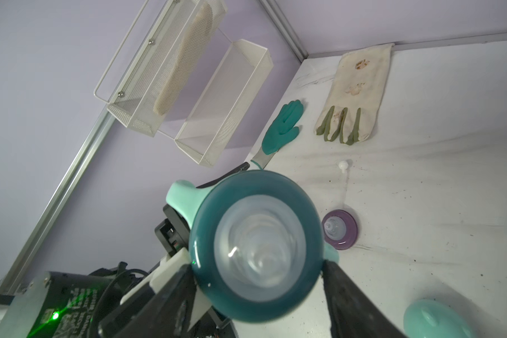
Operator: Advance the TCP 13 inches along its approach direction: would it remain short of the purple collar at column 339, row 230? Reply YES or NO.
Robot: NO
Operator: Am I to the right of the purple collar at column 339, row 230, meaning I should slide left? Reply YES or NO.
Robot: NO
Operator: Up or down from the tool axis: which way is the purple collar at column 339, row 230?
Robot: down
